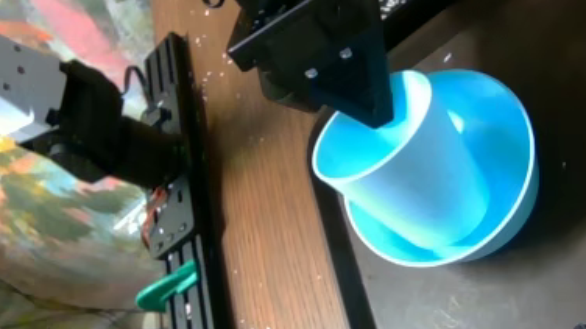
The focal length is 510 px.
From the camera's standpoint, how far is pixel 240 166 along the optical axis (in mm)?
491

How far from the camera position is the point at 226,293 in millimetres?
445

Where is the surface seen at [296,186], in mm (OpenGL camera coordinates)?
(4, -19, -428)

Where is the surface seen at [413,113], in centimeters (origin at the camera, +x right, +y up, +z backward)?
(6.5, 2.8, -27.3)

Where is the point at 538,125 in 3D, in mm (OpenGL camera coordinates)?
(149, 24, -303)

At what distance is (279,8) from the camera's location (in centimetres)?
23.7

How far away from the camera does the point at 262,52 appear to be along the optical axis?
0.235m

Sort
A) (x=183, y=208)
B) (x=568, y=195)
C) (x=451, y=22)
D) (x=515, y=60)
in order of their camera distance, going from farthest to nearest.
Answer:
(x=183, y=208), (x=451, y=22), (x=515, y=60), (x=568, y=195)

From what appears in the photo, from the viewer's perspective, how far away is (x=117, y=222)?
63.49 inches

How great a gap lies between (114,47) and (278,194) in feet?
2.657

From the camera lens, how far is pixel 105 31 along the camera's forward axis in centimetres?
107.7

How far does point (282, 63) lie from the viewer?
24.4 cm

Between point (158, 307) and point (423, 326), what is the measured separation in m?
0.274

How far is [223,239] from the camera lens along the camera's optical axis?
0.473 meters

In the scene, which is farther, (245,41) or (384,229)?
(384,229)

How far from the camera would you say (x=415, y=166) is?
9.84 inches

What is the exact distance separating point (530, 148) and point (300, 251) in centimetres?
20.3

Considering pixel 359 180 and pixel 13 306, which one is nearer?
pixel 359 180

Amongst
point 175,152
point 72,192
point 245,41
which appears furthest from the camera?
point 72,192

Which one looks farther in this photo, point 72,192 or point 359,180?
point 72,192

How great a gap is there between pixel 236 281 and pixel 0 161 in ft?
3.760

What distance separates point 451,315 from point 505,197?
0.257 feet

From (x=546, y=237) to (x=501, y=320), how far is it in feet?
0.173
